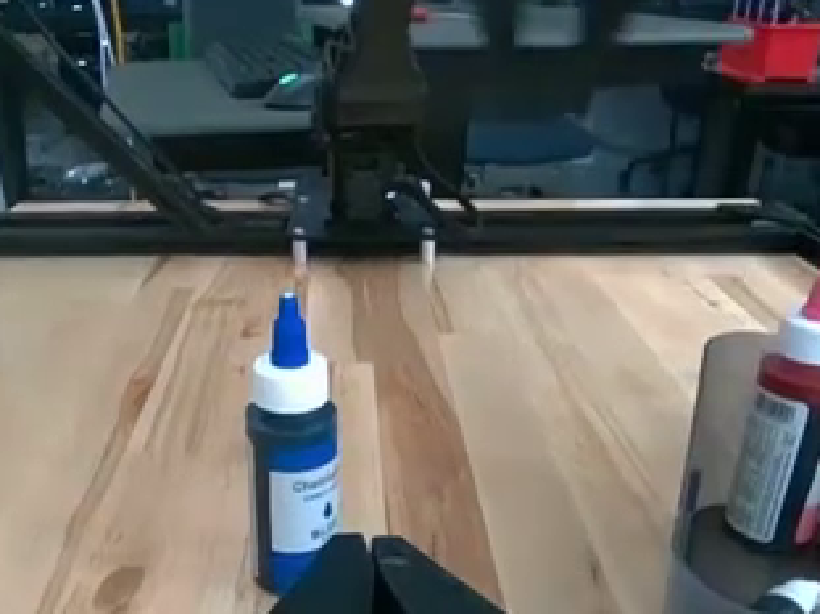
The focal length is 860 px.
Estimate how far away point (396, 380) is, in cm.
51.5
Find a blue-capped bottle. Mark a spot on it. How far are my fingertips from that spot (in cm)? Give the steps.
Where the fingertips would meet: at (373, 567), depth ≈ 10.9 cm
Blue-capped bottle: at (288, 417), depth ≈ 30.4 cm
Forward = object depth − fingertip depth = 30.4 − 10.9 = 19.5 cm
Right of the fingertips ≈ -1.1 cm
Down from the fingertips ≈ -2.0 cm
Distance = √(forward² + right² + down²) = √(19.5² + (-1.1)² + (-2.0)²) = 19.6 cm
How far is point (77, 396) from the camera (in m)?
0.506
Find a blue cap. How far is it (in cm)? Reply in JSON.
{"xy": [288, 354], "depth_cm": 30.2}
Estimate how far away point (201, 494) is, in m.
0.410
